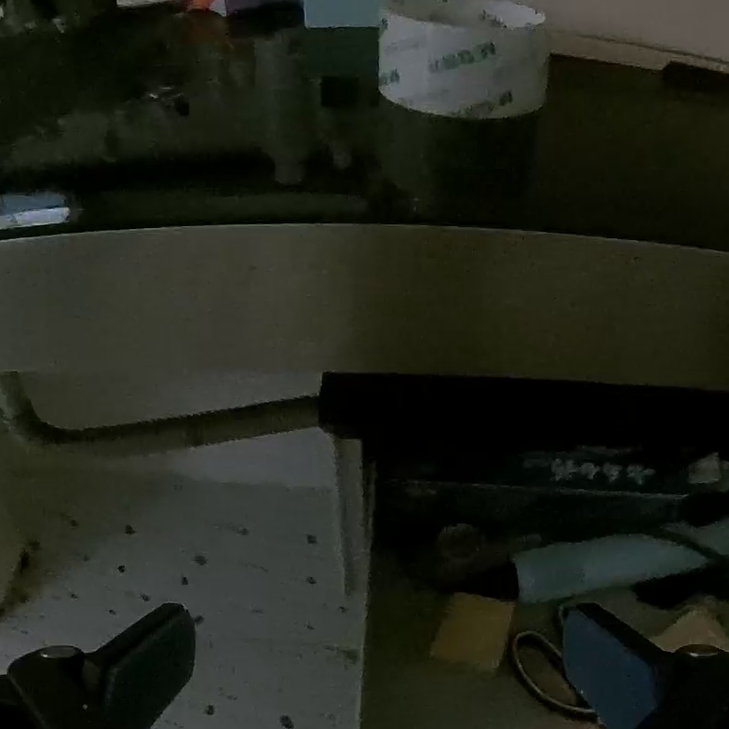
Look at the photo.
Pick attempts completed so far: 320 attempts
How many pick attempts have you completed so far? I have completed 320 pick attempts so far.
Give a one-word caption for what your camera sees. Desk
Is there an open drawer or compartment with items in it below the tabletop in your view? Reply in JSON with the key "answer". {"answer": "yes"}
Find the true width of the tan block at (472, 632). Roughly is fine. The tan block at (472, 632): about 5 centimetres.
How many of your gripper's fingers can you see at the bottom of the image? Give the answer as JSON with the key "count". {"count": 2}
